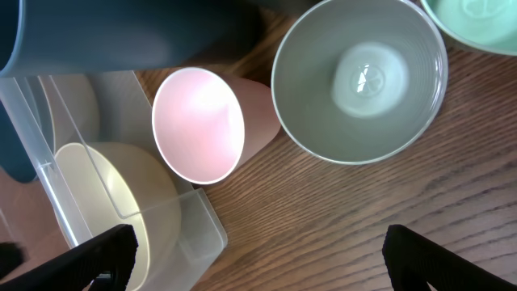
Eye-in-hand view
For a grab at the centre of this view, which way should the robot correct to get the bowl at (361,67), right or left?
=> Right.
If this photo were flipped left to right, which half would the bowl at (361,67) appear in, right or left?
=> Left.
